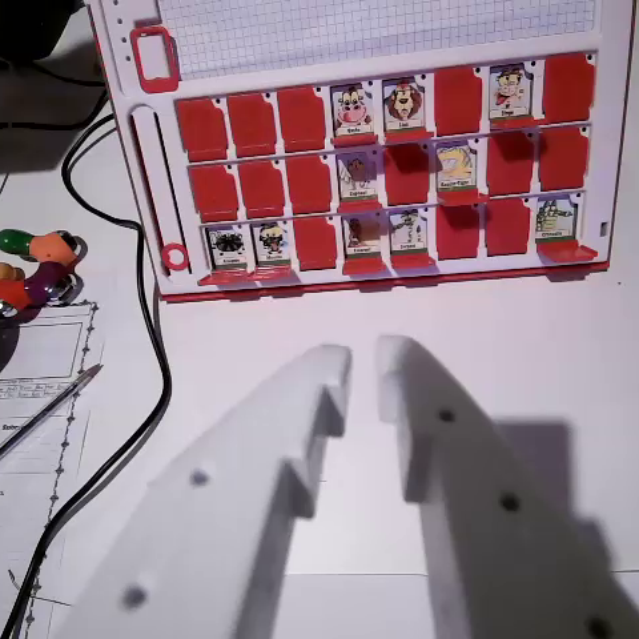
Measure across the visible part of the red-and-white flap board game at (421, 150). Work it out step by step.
Physical span ≈ 30.7 cm
Edges: (124, 150), (619, 150)
Span in pixels = 619 − 124 = 495 px
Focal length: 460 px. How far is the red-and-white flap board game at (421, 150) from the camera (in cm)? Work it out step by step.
Distance from the camera = focal length × physical span ÷ span in pixels = 460 × 30.7 ÷ 495 = 28.5 cm
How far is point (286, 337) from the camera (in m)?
0.318
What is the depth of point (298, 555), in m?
0.261
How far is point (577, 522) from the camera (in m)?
0.251
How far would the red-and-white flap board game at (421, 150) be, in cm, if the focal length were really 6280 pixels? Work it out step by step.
Distance from the camera = focal length × physical span ÷ span in pixels = 6280 × 30.7 ÷ 495 = 389.5 cm
